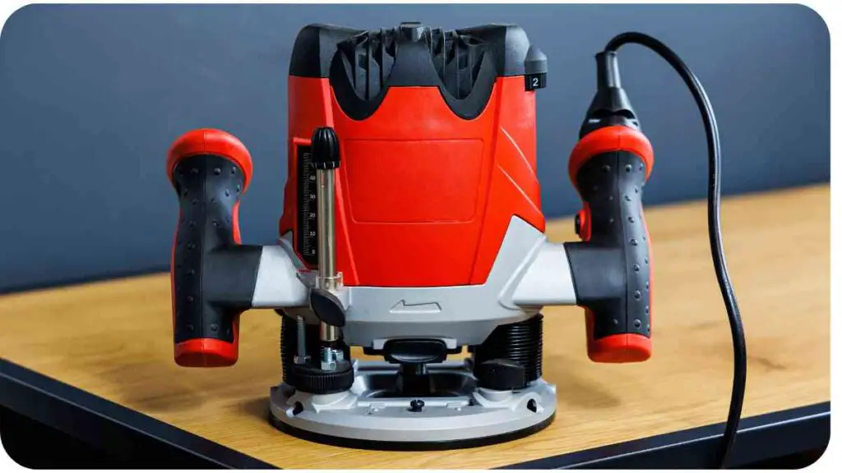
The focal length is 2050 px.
Q1. Please determine how far apart the depth adjustment rod located at x=326, y=248 and the spot at x=512, y=290 are.
(1) 112mm (2) 202mm
A1. 1

Q2. Straight-line distance, the dimpled handle grip located at x=209, y=247 to the black cable located at x=713, y=227?
(1) 295mm (2) 53mm (3) 167mm (4) 94mm
A2. 1

Q3. What's the camera depth reading for the depth adjustment rod located at x=326, y=248?
(1) 2214mm (2) 1159mm
A3. 2

Q4. depth of the dimpled handle grip located at x=209, y=247
(1) 845mm (2) 601mm (3) 1672mm (4) 1188mm
A4. 4

Q5. What depth would a depth sensor at the camera report for the black rubber grip located at x=614, y=246?
(1) 602mm (2) 1202mm (3) 851mm (4) 426mm
A5. 2

Q6. The spot at x=154, y=329 and the spot at x=512, y=290: which is further from the camera?
(1) the spot at x=512, y=290 (2) the spot at x=154, y=329
A6. 2

Q7. At what distance from the camera does the black cable appear?
(1) 579mm (2) 1207mm (3) 277mm
A7. 2

Q8. What is the Euclidean distance between the black rubber grip located at x=614, y=246 and the spot at x=385, y=174?
(1) 145mm (2) 311mm (3) 667mm (4) 68mm
A8. 1

